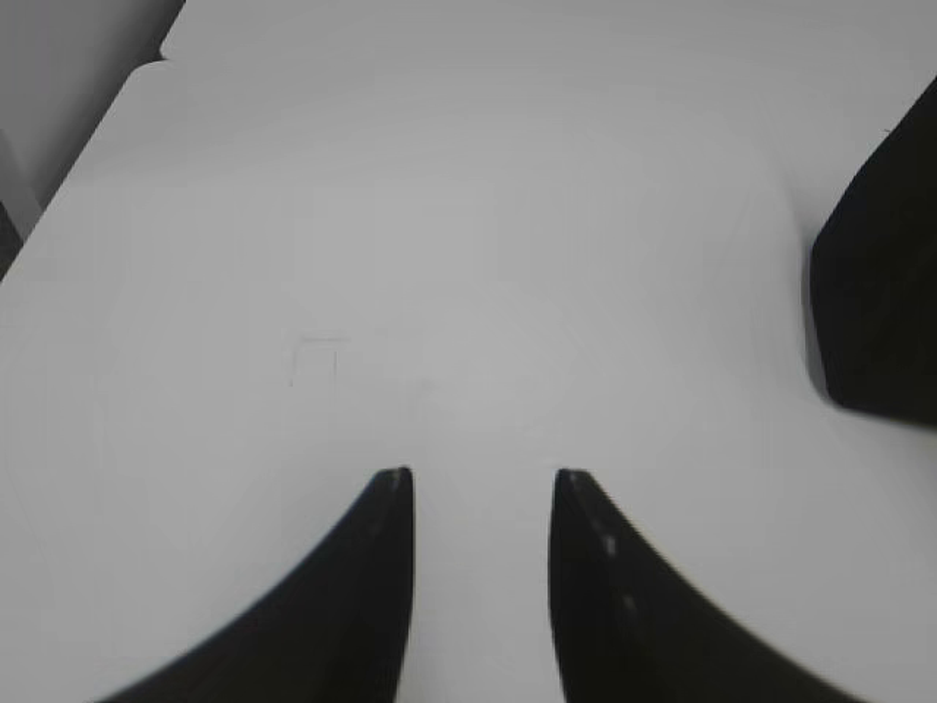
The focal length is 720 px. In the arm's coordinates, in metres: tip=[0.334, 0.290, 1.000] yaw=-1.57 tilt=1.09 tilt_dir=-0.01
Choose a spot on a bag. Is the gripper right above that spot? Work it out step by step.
Bag: pixel (880, 295)
Spot straight below the gripper: below the picture
Offset right in the picture ≈ 0.206 m
Offset up in the picture ≈ 0.207 m
Picture right, in the arm's axes = (cos(yaw), sin(yaw)) = (cos(-1.57), sin(-1.57)) = (0.001, -1.000)
Picture up, in the arm's axes = (-sin(yaw), cos(yaw)) = (1.000, 0.001)
Move = offset right × picture right + offset up × picture up = 0.206 × (0.001, -1.000) + 0.207 × (1.000, 0.001) = (0.207, -0.206) m
Goal = tip + move = (0.334, 0.290) + (0.207, -0.206) = (0.541, 0.084) m
Distance to move = √(0.207² + (-0.206)²) = 0.292 m
Lined up (within 0.02 m)? 0.292 ≥ 0.02, so no
